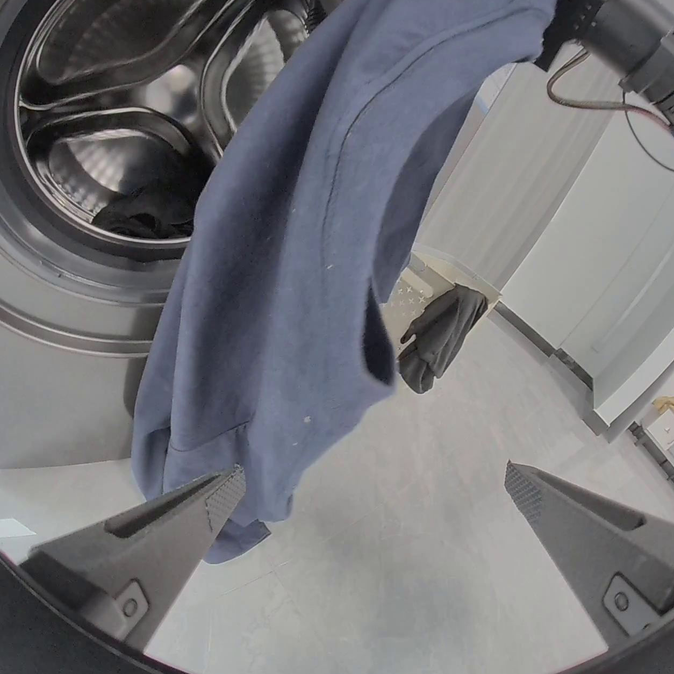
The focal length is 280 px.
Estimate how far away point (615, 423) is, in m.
1.28
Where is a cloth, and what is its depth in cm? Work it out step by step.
Position in the image: (450, 316)
Endpoints: (405, 381), (468, 287)
Size in pixels = √((468 - 405)² + (381 - 287)²) = 113 px
True size ≈ 25.2 cm
Depth = focal length · true size / size in pixels = 280 · 25.2 / 113 = 62.4 cm
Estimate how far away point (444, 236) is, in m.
1.35
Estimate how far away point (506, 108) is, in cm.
94.3
